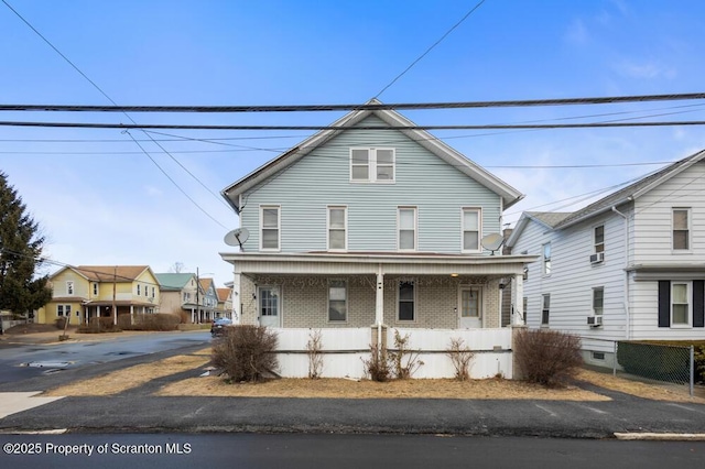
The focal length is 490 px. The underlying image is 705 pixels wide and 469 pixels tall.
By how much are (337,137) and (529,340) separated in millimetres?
9497

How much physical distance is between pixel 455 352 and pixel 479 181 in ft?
22.8

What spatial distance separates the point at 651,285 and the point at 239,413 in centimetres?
1403

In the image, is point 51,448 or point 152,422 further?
point 152,422

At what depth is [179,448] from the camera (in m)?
6.99

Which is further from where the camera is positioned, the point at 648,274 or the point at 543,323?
the point at 543,323

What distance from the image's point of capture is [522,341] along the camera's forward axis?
12.8 m

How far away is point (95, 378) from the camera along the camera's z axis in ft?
44.0

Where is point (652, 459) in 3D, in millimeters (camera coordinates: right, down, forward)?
(4184, 3140, 6812)

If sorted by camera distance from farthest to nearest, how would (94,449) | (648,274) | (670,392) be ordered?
1. (648,274)
2. (670,392)
3. (94,449)

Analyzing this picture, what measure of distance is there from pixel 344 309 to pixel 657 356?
9.55m

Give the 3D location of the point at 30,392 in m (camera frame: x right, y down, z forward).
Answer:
(-7.50, 3.68, 11.38)

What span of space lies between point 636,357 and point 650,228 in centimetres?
431

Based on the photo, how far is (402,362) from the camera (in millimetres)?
13047

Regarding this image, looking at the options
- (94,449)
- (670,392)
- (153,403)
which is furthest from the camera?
(670,392)

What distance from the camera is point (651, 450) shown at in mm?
7297

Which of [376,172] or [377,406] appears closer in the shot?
[377,406]

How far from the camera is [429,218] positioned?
57.1 feet

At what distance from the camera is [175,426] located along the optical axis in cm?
812

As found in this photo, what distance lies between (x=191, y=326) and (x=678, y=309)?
52604mm

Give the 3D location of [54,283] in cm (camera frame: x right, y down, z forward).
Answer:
(-3410, 561, 5594)

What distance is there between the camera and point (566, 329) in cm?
2108

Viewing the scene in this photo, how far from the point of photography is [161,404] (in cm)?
970
